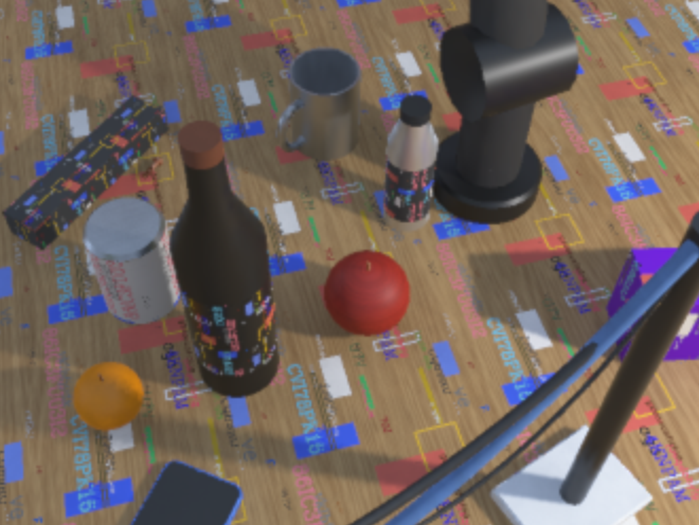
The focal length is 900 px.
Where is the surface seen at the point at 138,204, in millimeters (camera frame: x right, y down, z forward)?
(-193, -53, 820)

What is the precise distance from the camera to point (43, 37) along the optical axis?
112.7 cm

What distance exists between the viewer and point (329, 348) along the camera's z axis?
0.86 m

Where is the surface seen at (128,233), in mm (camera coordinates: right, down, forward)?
(-197, -25, 799)

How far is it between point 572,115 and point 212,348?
0.54 metres

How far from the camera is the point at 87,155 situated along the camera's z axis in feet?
3.14

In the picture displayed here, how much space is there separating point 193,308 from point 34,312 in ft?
0.80

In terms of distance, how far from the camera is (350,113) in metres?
0.96

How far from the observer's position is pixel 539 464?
30.45 inches

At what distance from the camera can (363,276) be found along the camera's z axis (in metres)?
0.82

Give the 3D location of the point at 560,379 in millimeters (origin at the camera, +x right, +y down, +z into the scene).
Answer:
(116, 65, 496)

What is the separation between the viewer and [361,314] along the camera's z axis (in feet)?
2.67

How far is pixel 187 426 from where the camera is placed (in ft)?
2.65

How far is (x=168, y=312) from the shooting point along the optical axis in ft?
2.87
